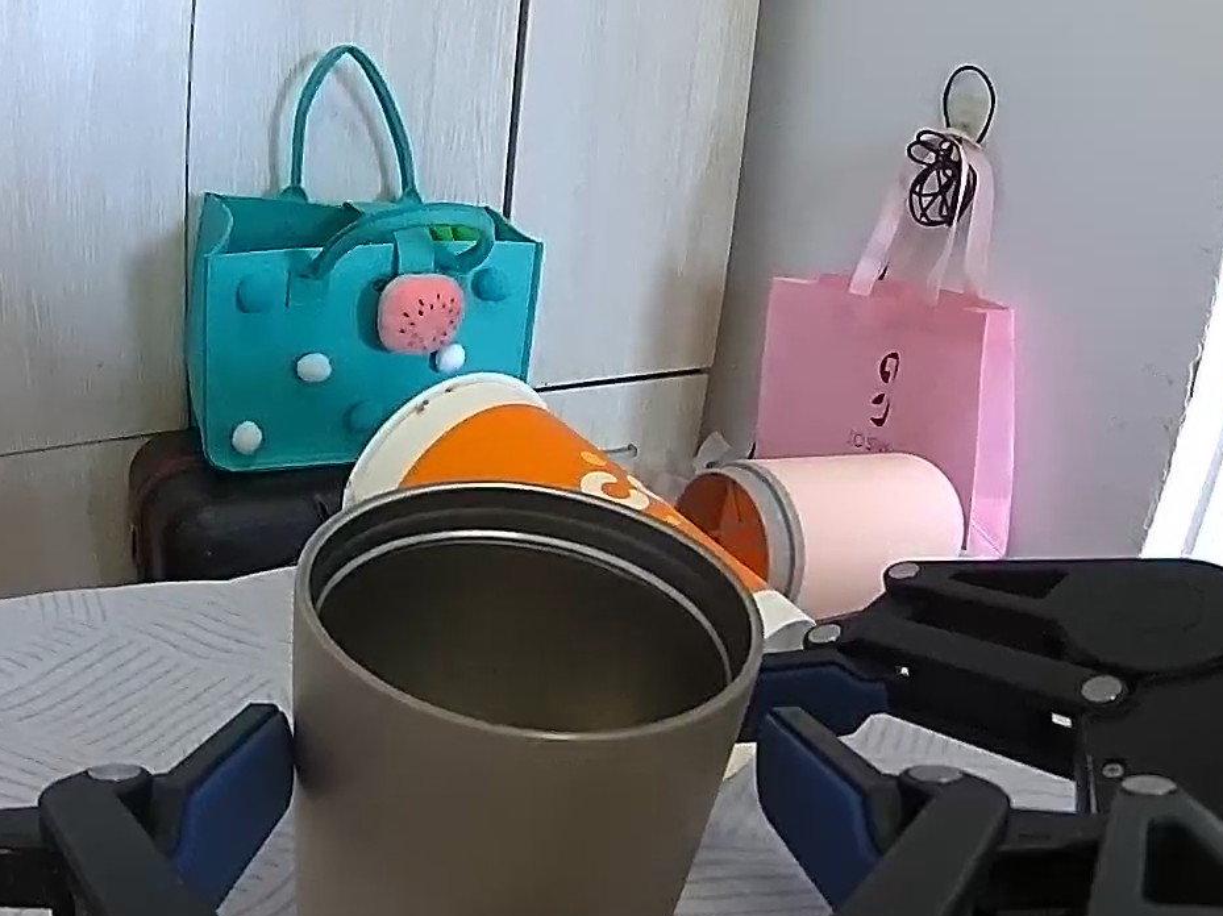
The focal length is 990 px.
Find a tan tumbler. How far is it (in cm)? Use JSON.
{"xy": [521, 677], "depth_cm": 18.2}
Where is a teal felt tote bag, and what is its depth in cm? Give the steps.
Pixel: (324, 313)
Opposite edges: (196, 423), (437, 203)
Apparent span = √((437 - 196)² + (423 - 203)²) = 326 px
Real span ≈ 27.1 cm
Distance from the camera = focal length × real span / apparent span = 990 × 27.1 / 326 = 82.3 cm
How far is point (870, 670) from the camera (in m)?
0.182
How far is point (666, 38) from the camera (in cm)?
106.8
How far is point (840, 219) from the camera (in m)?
1.099
